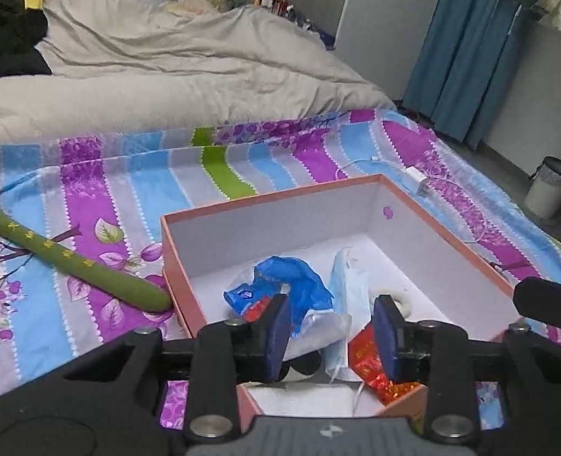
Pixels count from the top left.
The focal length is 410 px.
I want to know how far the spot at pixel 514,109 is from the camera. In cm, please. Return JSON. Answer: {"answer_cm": 208.5}
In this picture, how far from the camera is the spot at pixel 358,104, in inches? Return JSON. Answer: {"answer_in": 39.4}
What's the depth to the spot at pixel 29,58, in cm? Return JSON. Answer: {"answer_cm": 81.2}
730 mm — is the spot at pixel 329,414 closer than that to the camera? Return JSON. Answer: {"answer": true}
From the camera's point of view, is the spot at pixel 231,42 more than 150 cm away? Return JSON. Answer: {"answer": false}
